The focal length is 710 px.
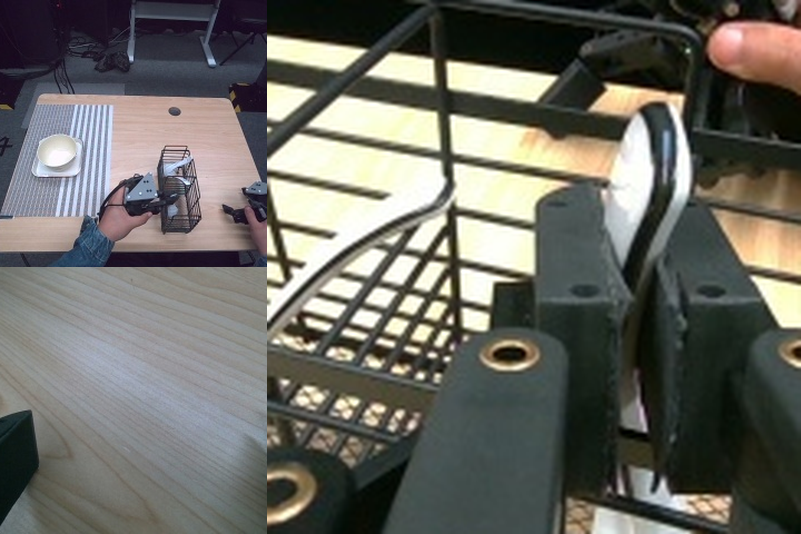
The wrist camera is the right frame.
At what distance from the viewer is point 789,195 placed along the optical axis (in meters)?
0.36

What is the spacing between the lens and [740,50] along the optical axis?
265mm

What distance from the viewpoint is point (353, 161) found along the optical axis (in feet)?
1.25

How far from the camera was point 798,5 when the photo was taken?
293mm

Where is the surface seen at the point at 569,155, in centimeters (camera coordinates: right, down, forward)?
(2.0, -6.2, 39.1)

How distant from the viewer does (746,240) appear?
0.33 meters

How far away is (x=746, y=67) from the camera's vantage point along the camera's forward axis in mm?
267

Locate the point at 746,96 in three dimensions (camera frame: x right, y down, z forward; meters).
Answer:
(0.088, -0.070, 0.286)

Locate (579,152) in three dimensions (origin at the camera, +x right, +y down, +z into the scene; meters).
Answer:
(0.026, -0.064, 0.393)

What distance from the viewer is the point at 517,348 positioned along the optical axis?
7.8 cm

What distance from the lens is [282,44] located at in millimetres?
475

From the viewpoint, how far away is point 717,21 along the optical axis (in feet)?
0.96
